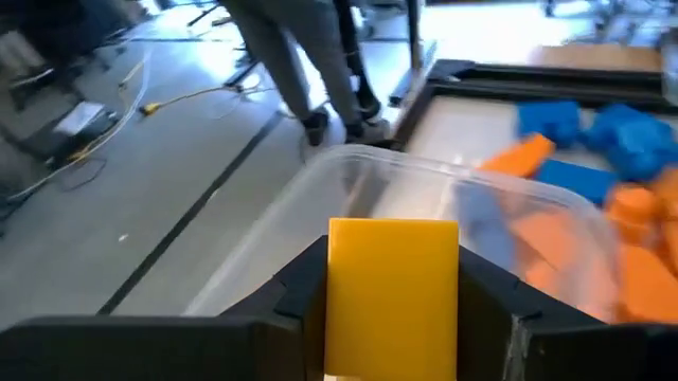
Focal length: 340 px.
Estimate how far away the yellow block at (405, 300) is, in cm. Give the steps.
Real span ~ 3.1 cm
Endpoints: (327, 298), (456, 302)
Span in pixels = sqrt((456 - 327)**2 + (302 - 298)**2) = 129 px
Depth = focal length * real span / span in pixels = 340 * 3.1 / 129 = 8.2 cm
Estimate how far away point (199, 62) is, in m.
3.09
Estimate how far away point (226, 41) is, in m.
3.25
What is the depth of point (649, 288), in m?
0.26
